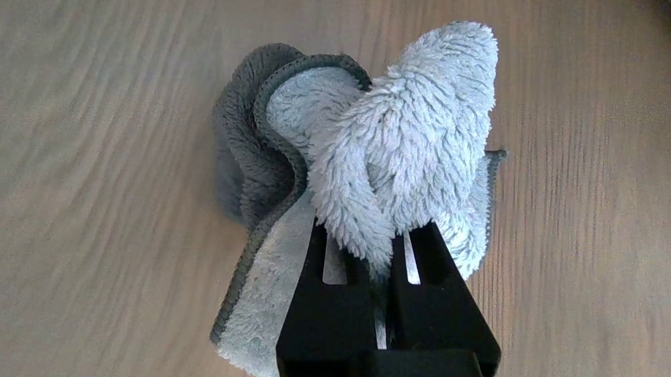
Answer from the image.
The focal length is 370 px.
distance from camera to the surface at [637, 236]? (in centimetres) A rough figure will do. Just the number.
25
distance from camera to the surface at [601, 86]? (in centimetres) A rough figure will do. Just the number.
22
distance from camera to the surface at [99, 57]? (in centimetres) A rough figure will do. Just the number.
16
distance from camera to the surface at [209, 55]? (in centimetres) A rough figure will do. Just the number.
17
